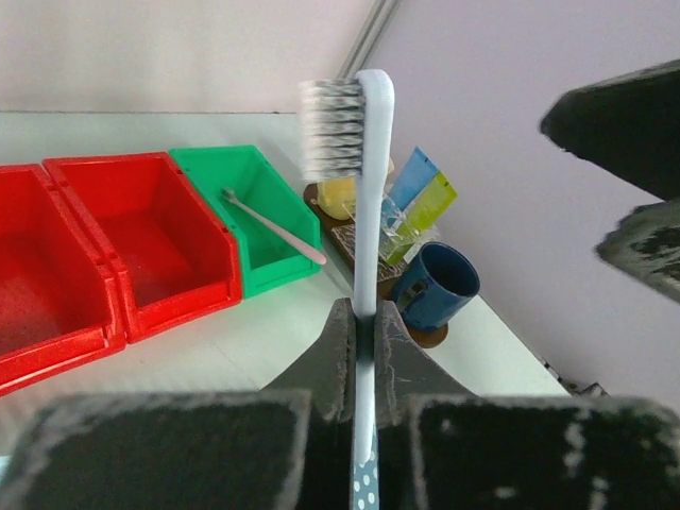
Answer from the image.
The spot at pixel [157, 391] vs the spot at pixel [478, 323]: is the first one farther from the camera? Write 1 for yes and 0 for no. 0
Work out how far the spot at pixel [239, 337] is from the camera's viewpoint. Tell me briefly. Maybe 49.4 cm.
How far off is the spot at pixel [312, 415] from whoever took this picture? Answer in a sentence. I'd estimate 4.0 cm.
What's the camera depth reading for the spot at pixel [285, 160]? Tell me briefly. Approximately 76.6 cm.
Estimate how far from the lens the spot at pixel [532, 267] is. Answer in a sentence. The camera is 76.5 cm from the spot at pixel [532, 267].
